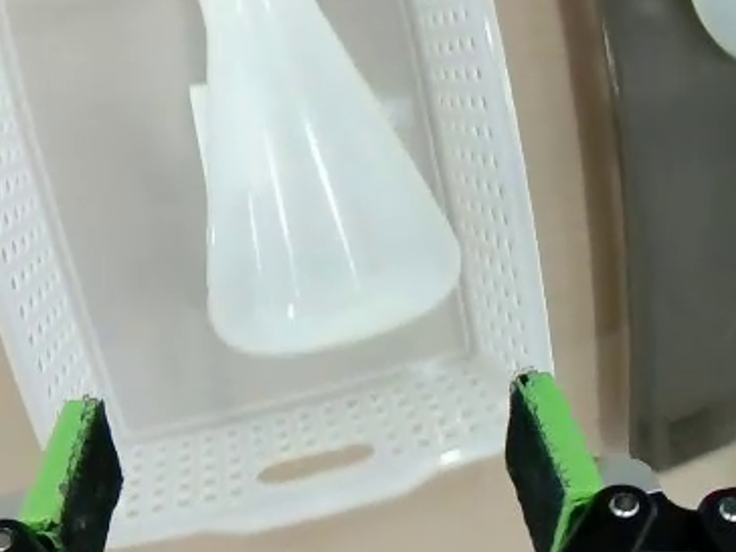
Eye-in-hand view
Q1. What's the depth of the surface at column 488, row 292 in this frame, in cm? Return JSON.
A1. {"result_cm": 34}

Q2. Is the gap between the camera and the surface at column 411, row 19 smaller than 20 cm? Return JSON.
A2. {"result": false}

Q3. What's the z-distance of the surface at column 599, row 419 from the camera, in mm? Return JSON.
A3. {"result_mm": 408}

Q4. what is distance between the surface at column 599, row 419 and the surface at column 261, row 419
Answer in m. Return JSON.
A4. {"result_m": 0.19}

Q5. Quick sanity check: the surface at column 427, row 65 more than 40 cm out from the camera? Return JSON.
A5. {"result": false}

